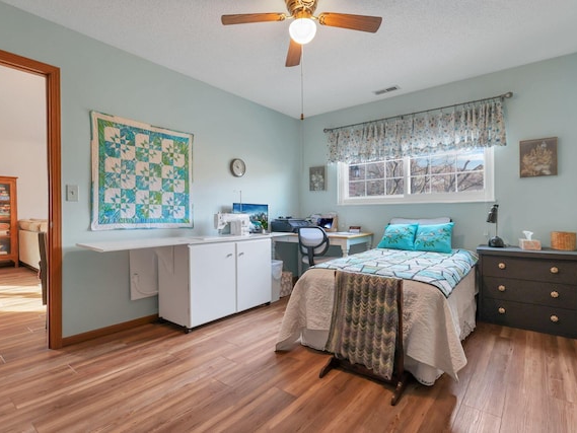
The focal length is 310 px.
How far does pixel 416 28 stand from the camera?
8.04ft

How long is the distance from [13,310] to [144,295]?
158 cm

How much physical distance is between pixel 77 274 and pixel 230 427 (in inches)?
72.3

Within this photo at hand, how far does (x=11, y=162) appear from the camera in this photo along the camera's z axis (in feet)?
19.2

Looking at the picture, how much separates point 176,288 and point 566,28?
12.8 ft

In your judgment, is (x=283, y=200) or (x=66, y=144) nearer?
(x=66, y=144)

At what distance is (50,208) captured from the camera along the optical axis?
2.37 metres

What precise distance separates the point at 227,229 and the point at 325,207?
63.3 inches

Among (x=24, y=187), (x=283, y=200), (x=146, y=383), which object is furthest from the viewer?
(x=24, y=187)

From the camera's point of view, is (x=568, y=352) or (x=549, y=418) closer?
(x=549, y=418)

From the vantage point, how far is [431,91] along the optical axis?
366cm

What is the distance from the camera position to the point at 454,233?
3536 millimetres

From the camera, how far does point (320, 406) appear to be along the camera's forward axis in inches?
66.0

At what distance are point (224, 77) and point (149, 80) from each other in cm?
77

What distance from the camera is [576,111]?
2.89 metres

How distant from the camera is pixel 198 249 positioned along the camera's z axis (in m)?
2.67

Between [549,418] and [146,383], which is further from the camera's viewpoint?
[146,383]

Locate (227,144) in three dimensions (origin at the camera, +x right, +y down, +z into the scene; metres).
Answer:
(-0.75, -0.88, 3.71)

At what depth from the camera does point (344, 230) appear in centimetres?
442

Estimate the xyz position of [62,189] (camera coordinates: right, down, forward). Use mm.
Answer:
(-1799, -218, 2388)

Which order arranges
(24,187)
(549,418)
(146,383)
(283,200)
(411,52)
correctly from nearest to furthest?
(549,418) < (146,383) < (411,52) < (283,200) < (24,187)

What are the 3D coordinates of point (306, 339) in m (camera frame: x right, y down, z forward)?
(0.14, 0.98, 2.43)

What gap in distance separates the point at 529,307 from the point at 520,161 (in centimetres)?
143
